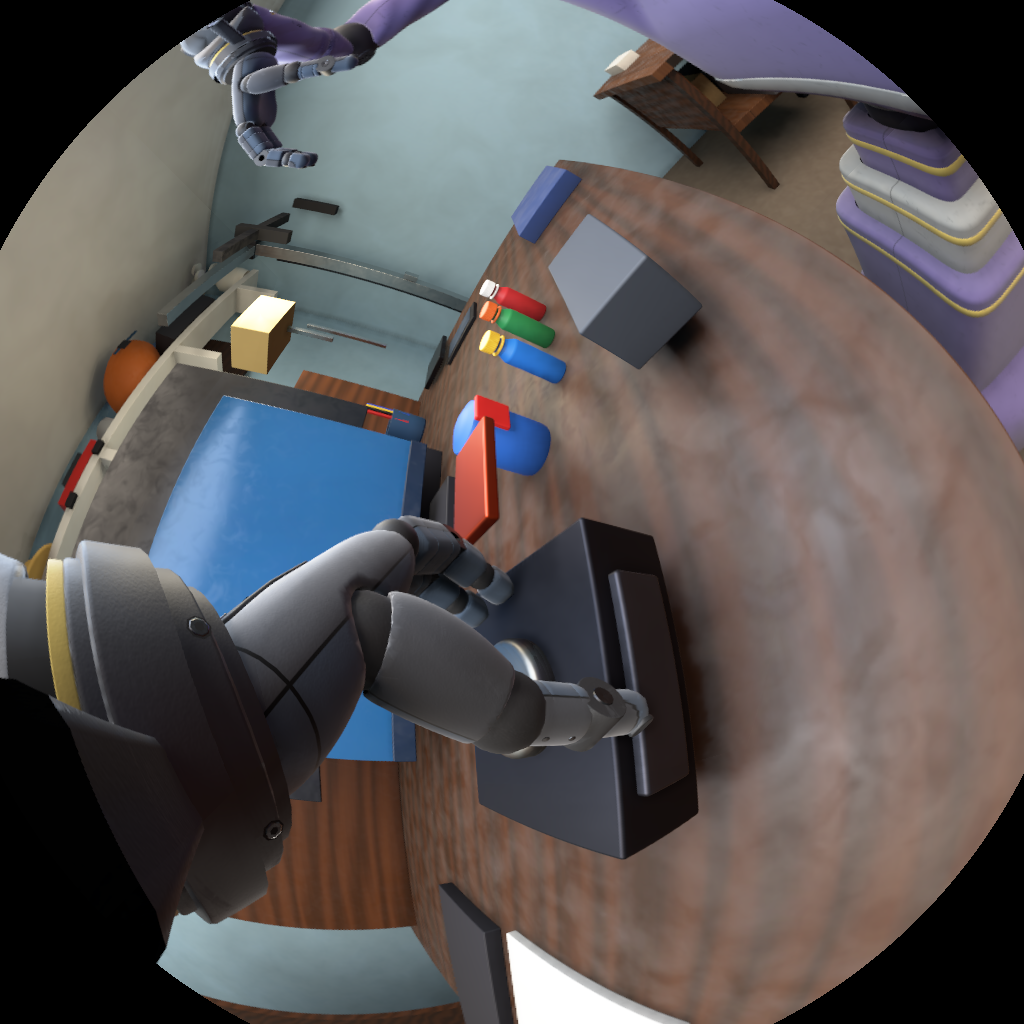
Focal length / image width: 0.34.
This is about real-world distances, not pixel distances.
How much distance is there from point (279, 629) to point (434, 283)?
246.8 cm

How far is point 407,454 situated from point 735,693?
0.557m

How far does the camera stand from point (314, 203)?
1217mm

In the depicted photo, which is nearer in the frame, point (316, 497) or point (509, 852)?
point (509, 852)

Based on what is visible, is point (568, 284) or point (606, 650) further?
point (568, 284)

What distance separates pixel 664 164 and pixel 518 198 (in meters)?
0.949

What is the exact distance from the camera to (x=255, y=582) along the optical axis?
346mm

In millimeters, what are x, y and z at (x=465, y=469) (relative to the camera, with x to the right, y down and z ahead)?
(-28, -26, 210)

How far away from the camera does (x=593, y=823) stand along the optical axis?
0.292 ft

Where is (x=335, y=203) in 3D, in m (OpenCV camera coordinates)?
(-1.059, -1.851, 1.294)

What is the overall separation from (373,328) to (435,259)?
0.701m

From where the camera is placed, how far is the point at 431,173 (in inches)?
49.52

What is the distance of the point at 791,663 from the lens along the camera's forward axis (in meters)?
0.105

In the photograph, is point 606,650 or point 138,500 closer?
point 606,650

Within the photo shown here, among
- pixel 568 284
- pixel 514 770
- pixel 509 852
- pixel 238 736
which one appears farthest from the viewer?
pixel 509 852

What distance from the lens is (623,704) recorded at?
0.089 m

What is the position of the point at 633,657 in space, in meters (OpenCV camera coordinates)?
(0.044, 0.053, 0.113)

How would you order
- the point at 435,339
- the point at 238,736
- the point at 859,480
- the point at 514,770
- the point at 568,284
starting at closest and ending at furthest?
the point at 238,736 → the point at 859,480 → the point at 514,770 → the point at 568,284 → the point at 435,339

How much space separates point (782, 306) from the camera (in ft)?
0.418

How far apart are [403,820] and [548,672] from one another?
746 millimetres

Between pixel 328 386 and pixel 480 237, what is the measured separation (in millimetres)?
1512

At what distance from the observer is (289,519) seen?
40.8 centimetres

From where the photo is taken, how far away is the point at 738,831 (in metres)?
0.088
